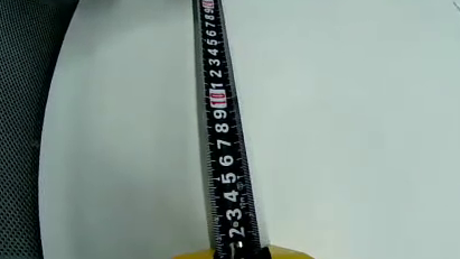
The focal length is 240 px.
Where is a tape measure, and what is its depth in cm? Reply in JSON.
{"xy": [233, 218], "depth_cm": 11.9}
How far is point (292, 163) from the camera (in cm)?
13.9
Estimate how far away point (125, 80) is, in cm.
16.5
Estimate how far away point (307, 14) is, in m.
0.185
